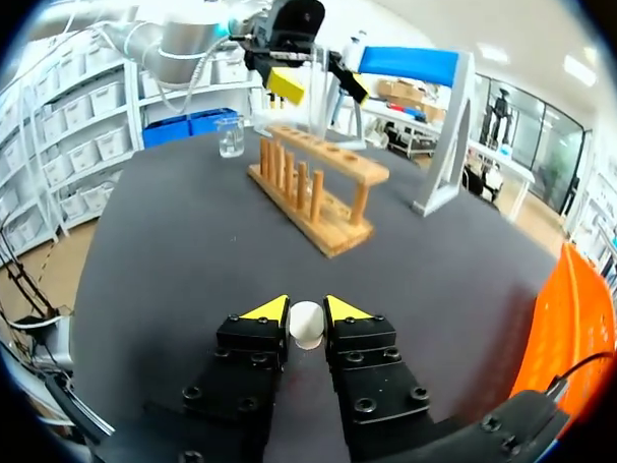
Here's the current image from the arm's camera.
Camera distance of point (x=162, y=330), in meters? About 0.137 meters from the camera.
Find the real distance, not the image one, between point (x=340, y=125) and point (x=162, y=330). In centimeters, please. It's about 320.9 centimeters.
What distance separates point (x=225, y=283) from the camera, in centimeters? Close to 18.7 centimeters.
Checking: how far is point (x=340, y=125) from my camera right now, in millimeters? About 2842 millimeters from the camera.
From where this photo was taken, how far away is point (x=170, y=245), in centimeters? I'd say 21.6 centimeters.
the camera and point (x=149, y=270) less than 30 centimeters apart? yes
